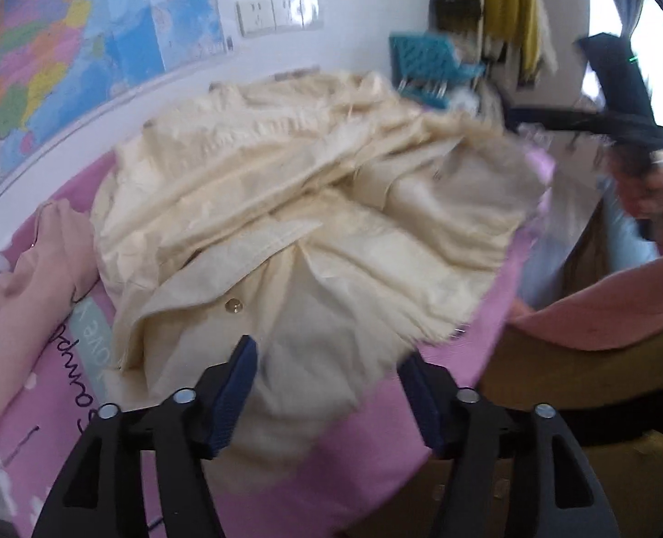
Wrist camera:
is there a cream coat here
True or false?
True
What distance separates the can at (450, 279) from the camera, in centimetres? Round it. Tell me briefly.
I can't answer that: there isn't a can in the photo.
Which would the camera see as farther away: the point at (521, 401) or the point at (451, 163)? Tell me briefly.
The point at (451, 163) sits farther back.
I'd like the distance from the camera to the pink bed sheet at (307, 490). Use centimetres. Round it. Tell me briefly.
12 cm from the camera.
how far away is the point at (256, 328) from the camera in this shot
Use centimetres. Round it. Tell me briefly.
Estimated at 15 cm.
